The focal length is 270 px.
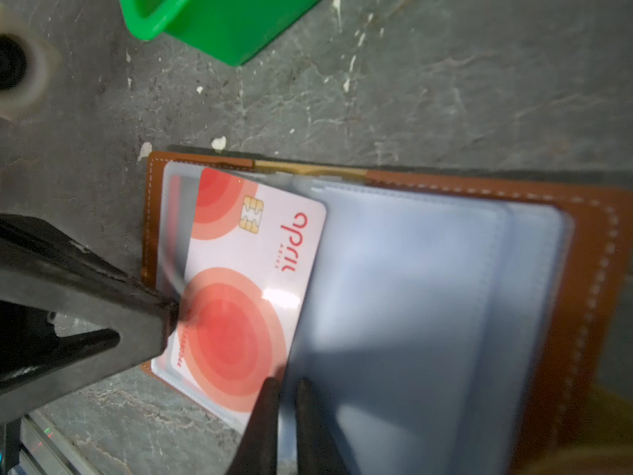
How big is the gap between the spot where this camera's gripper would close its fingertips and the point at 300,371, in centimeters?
1.0

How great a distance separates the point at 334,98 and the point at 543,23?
0.180ft

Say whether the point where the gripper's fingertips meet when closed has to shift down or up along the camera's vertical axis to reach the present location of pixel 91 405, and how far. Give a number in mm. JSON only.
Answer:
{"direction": "down", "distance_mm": 53}

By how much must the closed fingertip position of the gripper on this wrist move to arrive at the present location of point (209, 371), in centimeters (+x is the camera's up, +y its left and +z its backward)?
(-0.1, 3.3, -1.2)

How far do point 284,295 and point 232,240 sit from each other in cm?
2.7

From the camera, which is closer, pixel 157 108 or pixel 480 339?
pixel 480 339

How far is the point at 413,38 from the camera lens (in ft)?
0.28

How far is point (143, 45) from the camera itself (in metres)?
0.13

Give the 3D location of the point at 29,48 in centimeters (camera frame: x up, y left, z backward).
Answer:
(6.4, 10.4, -8.6)

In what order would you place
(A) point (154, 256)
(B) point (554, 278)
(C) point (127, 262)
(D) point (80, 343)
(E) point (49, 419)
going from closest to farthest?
(B) point (554, 278), (D) point (80, 343), (A) point (154, 256), (C) point (127, 262), (E) point (49, 419)

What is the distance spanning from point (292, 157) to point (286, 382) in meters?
0.08

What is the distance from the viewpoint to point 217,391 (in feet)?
0.34

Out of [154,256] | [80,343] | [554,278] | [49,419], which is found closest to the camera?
[554,278]

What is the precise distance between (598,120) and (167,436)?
7.87 inches

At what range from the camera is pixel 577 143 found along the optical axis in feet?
0.23

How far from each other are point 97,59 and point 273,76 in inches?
5.12

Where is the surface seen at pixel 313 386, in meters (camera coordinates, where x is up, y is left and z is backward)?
(-0.047, 0.001, -0.090)

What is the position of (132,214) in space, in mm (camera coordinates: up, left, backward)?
(12, 103, -138)

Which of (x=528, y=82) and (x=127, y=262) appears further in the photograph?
(x=127, y=262)

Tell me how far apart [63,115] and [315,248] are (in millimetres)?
205

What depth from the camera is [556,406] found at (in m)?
0.07

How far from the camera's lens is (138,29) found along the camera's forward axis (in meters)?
0.07

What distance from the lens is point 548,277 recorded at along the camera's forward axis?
0.232 ft

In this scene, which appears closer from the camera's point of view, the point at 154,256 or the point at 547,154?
the point at 547,154

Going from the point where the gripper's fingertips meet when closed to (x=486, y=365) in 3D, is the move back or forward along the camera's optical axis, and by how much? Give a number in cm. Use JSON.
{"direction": "back", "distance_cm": 1.9}

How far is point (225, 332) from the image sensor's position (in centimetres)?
10.1

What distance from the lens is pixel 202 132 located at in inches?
4.60
